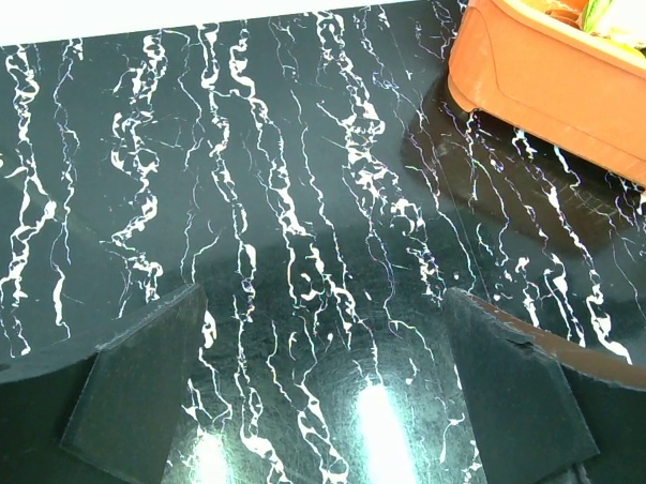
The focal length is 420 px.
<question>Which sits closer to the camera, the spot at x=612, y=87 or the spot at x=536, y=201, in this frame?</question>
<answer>the spot at x=612, y=87</answer>
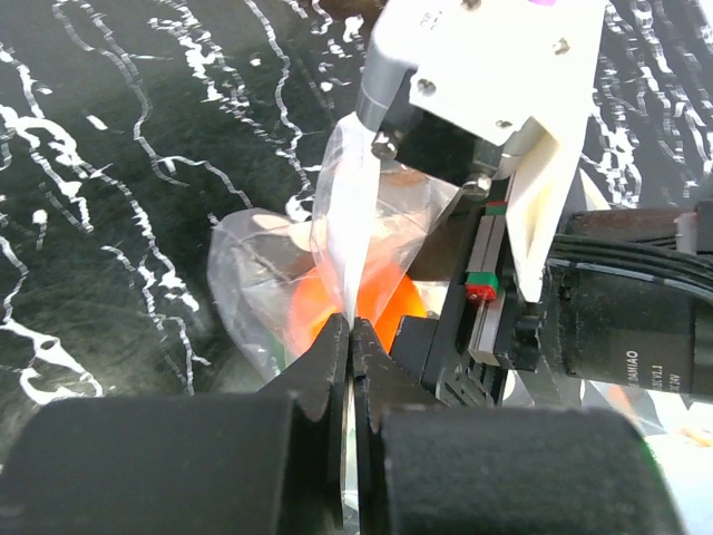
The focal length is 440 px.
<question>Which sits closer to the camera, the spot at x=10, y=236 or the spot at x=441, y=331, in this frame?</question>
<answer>the spot at x=441, y=331</answer>
